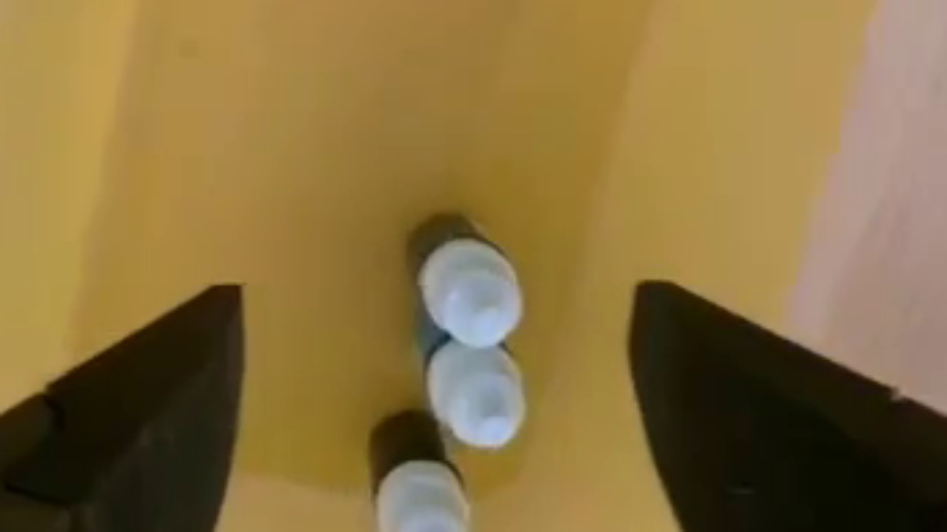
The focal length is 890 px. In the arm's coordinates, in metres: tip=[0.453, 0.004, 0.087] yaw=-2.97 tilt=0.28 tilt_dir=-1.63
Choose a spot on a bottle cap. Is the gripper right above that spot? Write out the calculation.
Bottle cap: pixel (476, 374)
Where the gripper would land: (388, 230)
Gap right in the image ≈ 0.013 m
Gap up in the image ≈ -0.023 m
Image right, in the arm's axes = (cos(yaw), sin(yaw)) = (cos(-2.97), sin(-2.97)) = (-0.985, -0.171)
Image up, in the arm's axes = (-sin(yaw), cos(yaw)) = (0.171, -0.985)
Move = gap right × image right + gap up × image up = 0.013 × (-0.985, -0.171) + (-0.023) × (0.171, -0.985) = (-0.017, 0.020) m
Target = tip + move = (0.453, 0.004) + (-0.017, 0.020) = (0.436, 0.024) m
Length of the move = √((-0.017)² + 0.020²) = 0.026 m
Lined up (within 0.02 m)? 0.026 ≥ 0.02, so no
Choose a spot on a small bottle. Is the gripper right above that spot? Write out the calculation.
Small bottle: pixel (421, 494)
Where the gripper would land: (388, 230)
Gap right in the image ≈ 0.004 m
Gap up in the image ≈ -0.047 m
Image right, in the arm's axes = (cos(yaw), sin(yaw)) = (cos(-2.97), sin(-2.97)) = (-0.985, -0.171)
Image up, in the arm's axes = (-sin(yaw), cos(yaw)) = (0.171, -0.985)
Move = gap right × image right + gap up × image up = 0.004 × (-0.985, -0.171) + (-0.047) × (0.171, -0.985) = (-0.012, 0.046) m
Target = tip + move = (0.453, 0.004) + (-0.012, 0.046) = (0.441, 0.050) m
Length of the move = √((-0.012)² + 0.046²) = 0.048 m
Lined up (within 0.02 m)? 0.048 ≥ 0.02, so no
